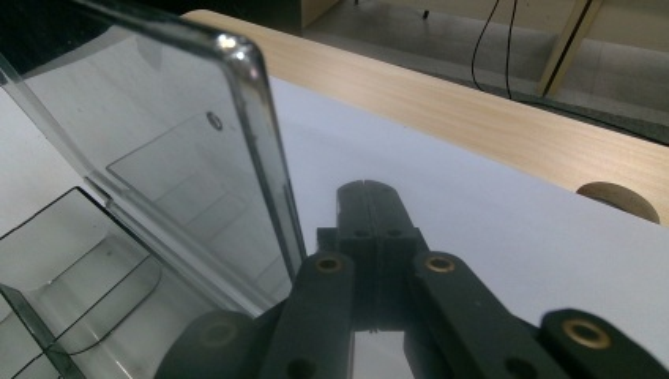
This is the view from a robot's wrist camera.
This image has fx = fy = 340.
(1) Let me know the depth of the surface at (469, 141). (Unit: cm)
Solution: ~28.4 cm.
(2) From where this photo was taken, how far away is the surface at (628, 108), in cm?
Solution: ~121.3 cm.
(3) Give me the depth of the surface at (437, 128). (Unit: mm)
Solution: ~296 mm.
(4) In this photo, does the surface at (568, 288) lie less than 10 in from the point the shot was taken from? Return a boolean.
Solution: True
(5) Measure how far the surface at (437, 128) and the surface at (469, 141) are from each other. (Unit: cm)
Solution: ~2.9 cm.
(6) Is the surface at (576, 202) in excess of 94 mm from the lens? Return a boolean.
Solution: True
